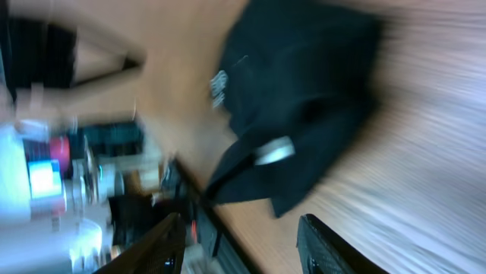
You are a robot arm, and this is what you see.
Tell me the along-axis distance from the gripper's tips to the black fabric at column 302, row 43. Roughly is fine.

The approach depth from the fingertips to the black fabric at column 302, row 43 is about 15cm.

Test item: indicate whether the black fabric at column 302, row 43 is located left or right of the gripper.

The lateral correction needed for the black fabric at column 302, row 43 is to the right.

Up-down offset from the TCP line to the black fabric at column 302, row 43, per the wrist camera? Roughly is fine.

For the arm to point straight at the black fabric at column 302, row 43, its up/down shift in the gripper's own frame is 6cm up.

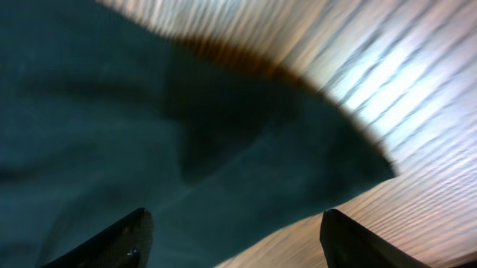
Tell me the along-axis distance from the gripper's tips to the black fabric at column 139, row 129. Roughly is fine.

The approach depth from the fingertips to the black fabric at column 139, row 129 is about 5cm.

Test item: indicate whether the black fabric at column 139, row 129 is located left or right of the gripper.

The lateral correction needed for the black fabric at column 139, row 129 is to the left.

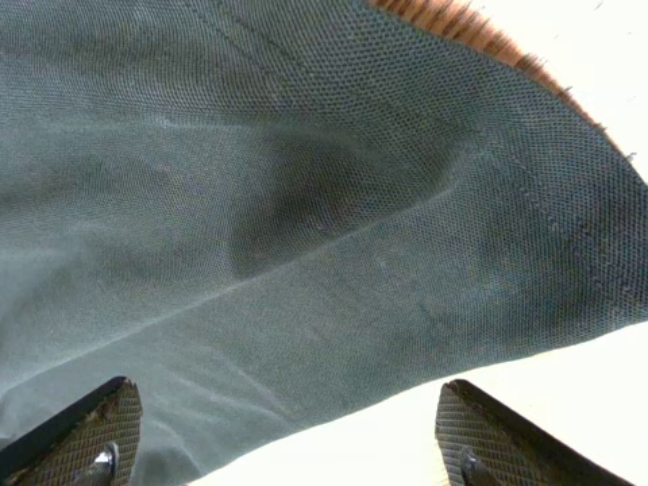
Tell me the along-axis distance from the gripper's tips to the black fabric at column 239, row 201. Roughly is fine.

The approach depth from the fingertips to the black fabric at column 239, row 201 is about 6cm.

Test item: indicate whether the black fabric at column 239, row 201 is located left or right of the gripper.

The lateral correction needed for the black fabric at column 239, row 201 is to the left.

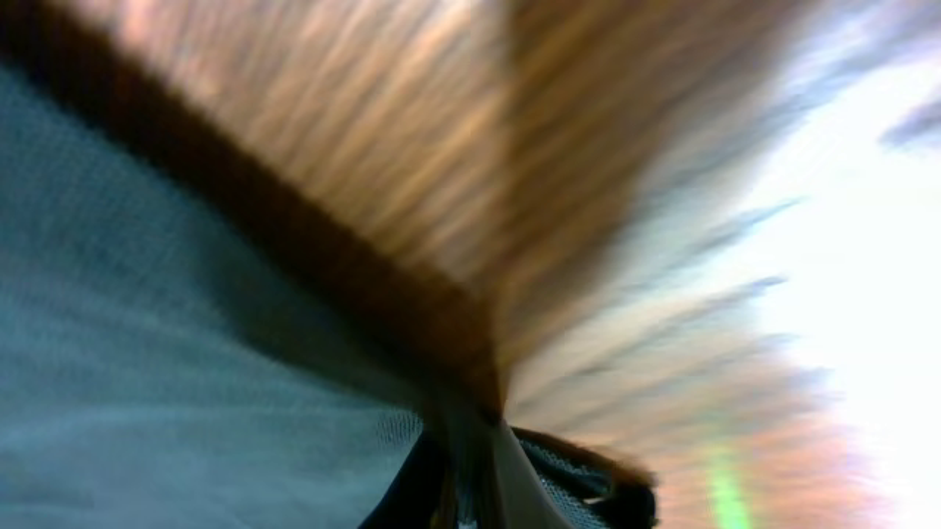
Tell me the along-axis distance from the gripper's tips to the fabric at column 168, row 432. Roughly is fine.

The approach depth from the fingertips to the fabric at column 168, row 432 is about 2cm.

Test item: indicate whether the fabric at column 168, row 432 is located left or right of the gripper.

The lateral correction needed for the fabric at column 168, row 432 is to the left.

